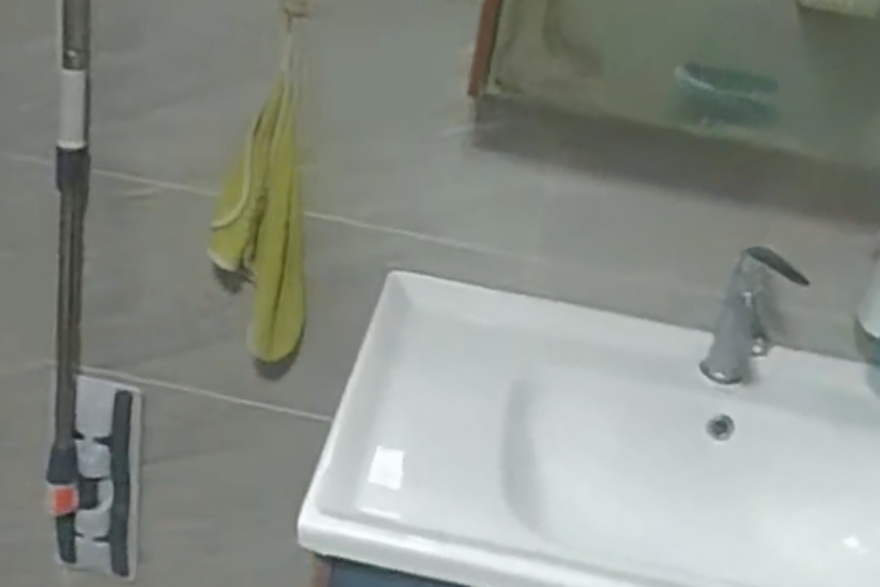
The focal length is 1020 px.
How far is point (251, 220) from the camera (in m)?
1.20
